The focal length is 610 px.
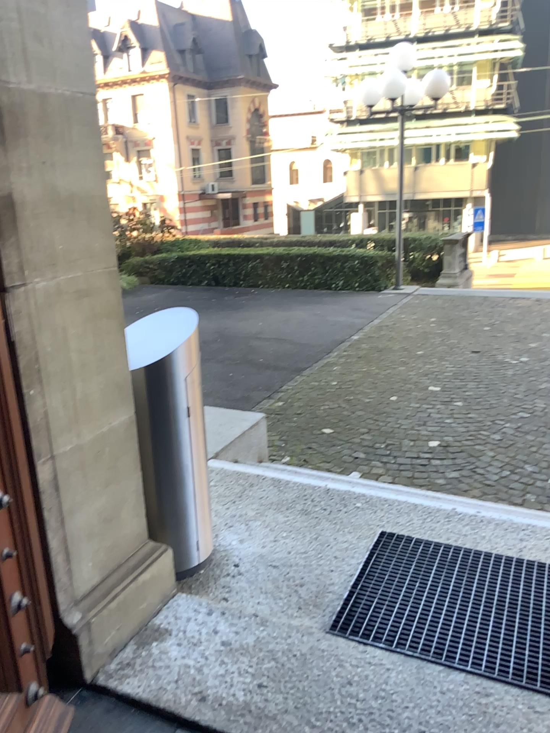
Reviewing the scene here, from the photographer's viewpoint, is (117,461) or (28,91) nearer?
(28,91)

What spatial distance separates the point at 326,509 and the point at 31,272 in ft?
6.12

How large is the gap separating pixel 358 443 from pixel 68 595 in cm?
313

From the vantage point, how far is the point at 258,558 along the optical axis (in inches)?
102

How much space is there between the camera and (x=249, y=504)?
3031mm

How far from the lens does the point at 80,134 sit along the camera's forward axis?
182cm

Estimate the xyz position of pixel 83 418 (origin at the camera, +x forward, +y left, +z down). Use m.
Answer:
(1.91, 0.60, 0.19)

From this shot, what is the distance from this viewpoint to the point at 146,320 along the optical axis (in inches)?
100

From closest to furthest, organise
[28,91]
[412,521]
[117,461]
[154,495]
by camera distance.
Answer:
[28,91]
[117,461]
[154,495]
[412,521]

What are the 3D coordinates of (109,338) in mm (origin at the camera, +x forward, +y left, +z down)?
(2014, 547, -68)

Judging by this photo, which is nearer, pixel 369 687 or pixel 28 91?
pixel 28 91

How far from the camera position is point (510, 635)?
2.05 metres

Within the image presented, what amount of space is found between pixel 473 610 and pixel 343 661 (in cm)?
54

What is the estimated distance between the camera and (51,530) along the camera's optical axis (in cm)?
182

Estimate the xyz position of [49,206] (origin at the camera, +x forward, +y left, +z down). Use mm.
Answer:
(1710, 634, -429)

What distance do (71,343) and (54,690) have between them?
3.51ft

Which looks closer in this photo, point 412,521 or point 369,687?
point 369,687

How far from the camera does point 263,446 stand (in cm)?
458

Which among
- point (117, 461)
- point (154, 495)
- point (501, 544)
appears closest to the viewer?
point (117, 461)

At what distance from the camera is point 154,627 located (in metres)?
2.17

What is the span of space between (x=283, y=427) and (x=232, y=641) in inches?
116

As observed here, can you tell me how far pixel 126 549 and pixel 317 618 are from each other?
738 mm

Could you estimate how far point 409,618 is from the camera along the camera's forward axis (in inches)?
84.8
